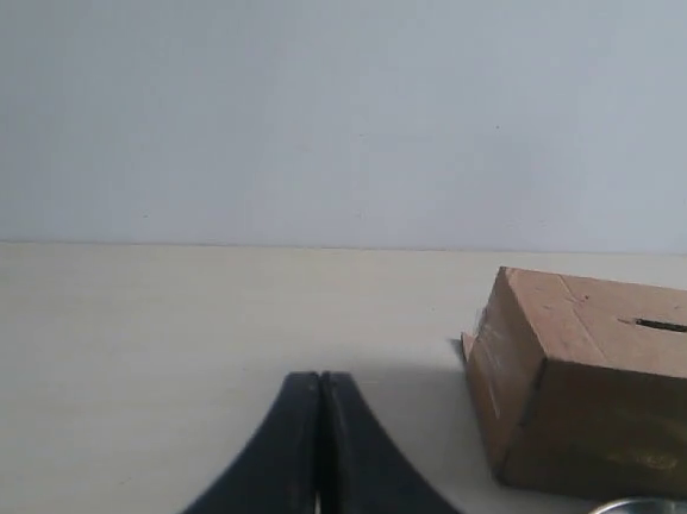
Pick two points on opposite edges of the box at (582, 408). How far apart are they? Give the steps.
Actual span ≈ 16.2 cm
Endpoints: (582, 277), (582, 497)
Span in pixels = 497 − 277 = 220 px
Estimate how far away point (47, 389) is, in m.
0.433
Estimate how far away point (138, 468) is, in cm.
37.5
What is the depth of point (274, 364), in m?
0.492
